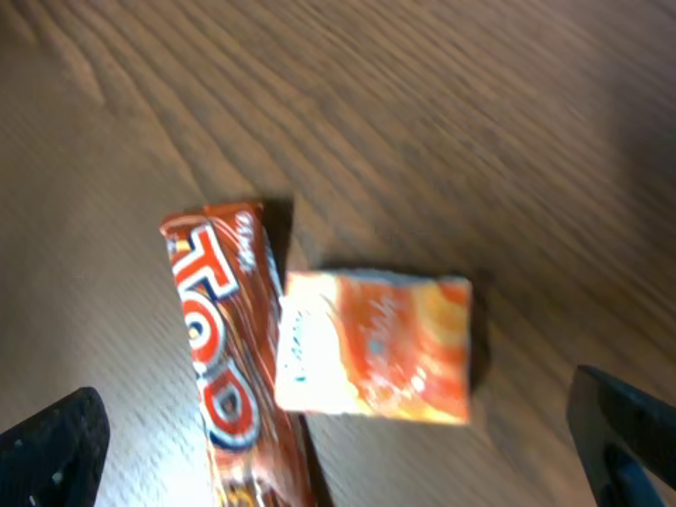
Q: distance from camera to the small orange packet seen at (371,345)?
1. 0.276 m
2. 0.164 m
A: 2
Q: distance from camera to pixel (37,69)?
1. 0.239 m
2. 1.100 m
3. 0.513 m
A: 1
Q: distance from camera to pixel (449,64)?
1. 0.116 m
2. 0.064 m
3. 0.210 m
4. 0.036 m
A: 3
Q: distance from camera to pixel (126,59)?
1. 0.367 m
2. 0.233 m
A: 2
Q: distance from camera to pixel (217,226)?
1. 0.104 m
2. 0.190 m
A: 2
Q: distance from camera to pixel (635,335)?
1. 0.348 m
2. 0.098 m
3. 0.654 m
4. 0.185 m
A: 4
